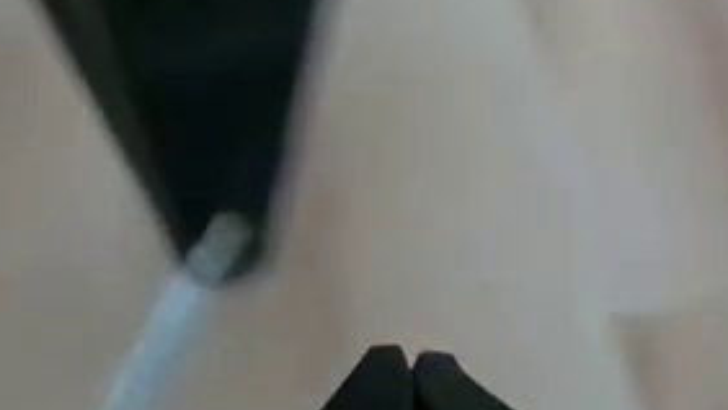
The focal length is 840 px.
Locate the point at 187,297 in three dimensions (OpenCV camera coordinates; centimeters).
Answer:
(-3.4, 1.8, 15.9)

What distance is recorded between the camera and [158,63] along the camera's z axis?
10.6 centimetres

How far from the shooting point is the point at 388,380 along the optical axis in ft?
0.30

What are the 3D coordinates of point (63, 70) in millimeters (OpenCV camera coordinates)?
(-68, -30, 189)

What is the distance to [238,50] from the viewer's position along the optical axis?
11.1cm

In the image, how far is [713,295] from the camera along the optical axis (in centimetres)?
15.4

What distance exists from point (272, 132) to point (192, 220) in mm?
17

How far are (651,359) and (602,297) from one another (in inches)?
0.55

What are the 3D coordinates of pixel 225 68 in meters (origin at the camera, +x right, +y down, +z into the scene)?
(-0.018, -0.018, 0.111)

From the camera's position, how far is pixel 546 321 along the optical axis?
153mm

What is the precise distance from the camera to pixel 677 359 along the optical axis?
0.15 meters

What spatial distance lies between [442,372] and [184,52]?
0.168 ft

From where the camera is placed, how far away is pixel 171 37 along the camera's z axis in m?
0.10

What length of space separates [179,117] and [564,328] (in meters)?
0.08

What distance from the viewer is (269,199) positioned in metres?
0.13

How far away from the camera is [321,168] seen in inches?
6.77

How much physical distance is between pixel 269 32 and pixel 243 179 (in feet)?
0.07
